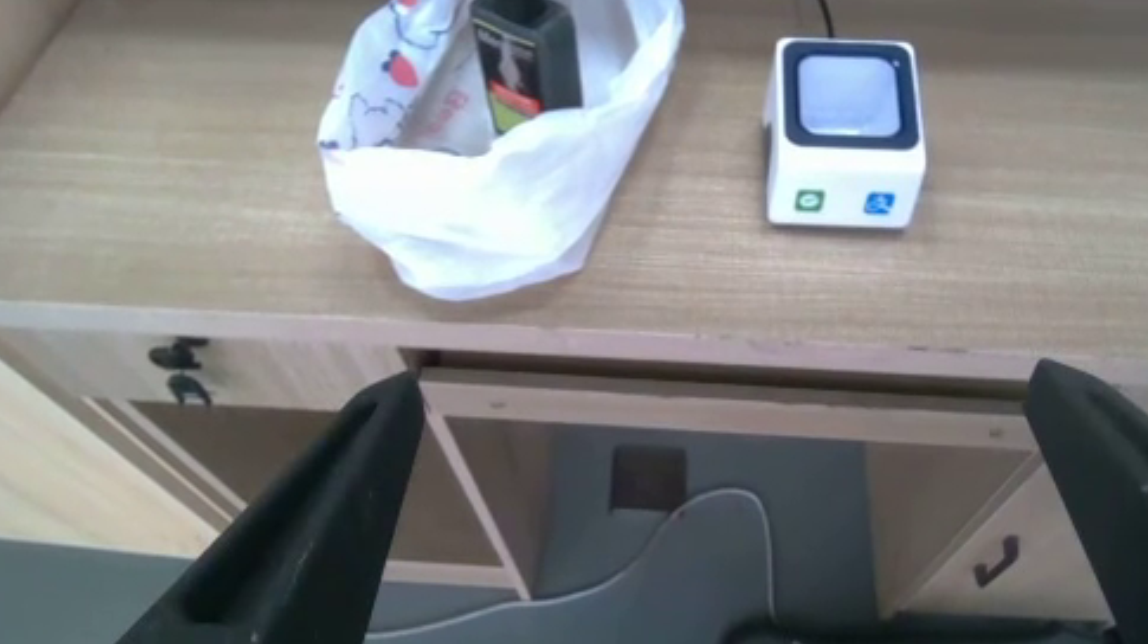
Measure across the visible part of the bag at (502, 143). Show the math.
True size ≈ 19.1 cm
Endpoints: (320, 143), (635, 143)
Size in the image = 635 - 320 = 315 px
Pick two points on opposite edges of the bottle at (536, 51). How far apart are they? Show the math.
True size ≈ 6.4 cm
Endpoints: (482, 63), (575, 44)
Size in the image = √((575 - 482)² + (63 - 44)²) = 95 px
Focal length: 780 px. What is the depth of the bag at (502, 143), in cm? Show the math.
Depth = focal length · true size / size in the image = 780 · 19.1 / 315 = 47.3 cm
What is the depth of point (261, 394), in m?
0.607
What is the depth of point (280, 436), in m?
0.914
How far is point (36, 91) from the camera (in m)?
0.590
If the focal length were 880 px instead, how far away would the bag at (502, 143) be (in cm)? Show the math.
Depth = focal length · true size / size in the image = 880 · 19.1 / 315 = 53.4 cm
